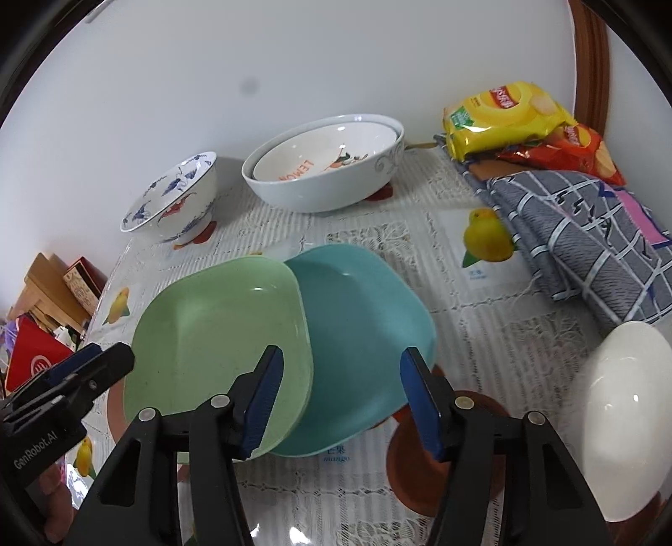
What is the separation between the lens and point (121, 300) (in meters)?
0.293

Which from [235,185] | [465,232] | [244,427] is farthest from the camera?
[235,185]

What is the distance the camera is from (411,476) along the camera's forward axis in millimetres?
107

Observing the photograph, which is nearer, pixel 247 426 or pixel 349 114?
pixel 247 426

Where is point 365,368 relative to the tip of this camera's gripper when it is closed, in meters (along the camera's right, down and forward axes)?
(0.015, 0.017, 0.036)

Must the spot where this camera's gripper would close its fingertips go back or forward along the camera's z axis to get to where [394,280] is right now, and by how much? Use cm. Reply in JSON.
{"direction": "forward", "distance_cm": 4.6}

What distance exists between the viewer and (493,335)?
161 millimetres

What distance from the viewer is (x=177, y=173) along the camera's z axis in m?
0.347

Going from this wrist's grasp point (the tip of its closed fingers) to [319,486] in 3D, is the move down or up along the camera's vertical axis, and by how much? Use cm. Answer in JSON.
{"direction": "down", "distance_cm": 9.0}

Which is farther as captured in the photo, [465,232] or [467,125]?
[467,125]

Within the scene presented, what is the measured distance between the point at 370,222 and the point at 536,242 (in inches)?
6.18

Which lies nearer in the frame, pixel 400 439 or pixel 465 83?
pixel 400 439

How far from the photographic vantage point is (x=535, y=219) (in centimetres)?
15.8

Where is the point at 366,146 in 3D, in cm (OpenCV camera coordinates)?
(3.4, -18.9, 31.2)

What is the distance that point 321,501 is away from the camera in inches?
4.76

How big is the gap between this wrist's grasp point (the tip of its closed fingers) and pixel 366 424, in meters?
0.043

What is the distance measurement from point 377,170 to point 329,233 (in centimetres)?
7.6

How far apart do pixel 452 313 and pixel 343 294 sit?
8.5 centimetres

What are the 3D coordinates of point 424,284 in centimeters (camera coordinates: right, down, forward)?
(6.7, -0.1, 20.0)

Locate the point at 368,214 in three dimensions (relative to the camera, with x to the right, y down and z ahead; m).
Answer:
(0.027, -0.072, 0.254)

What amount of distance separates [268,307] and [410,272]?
11.7cm

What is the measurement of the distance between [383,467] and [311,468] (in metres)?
0.046

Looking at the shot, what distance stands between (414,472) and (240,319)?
0.149m

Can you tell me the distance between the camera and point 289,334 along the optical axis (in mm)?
150

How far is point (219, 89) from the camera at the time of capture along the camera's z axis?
27.5cm

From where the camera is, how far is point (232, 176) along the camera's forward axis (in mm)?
392

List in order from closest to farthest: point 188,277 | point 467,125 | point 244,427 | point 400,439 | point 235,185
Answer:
point 244,427
point 400,439
point 188,277
point 467,125
point 235,185
